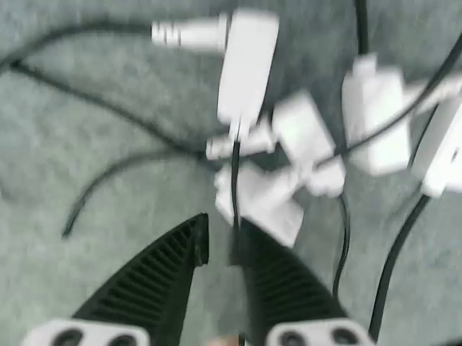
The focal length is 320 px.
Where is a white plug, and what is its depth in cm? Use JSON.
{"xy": [300, 130], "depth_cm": 16.0}
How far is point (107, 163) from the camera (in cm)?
20.0
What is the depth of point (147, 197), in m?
0.208
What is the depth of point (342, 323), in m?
0.076
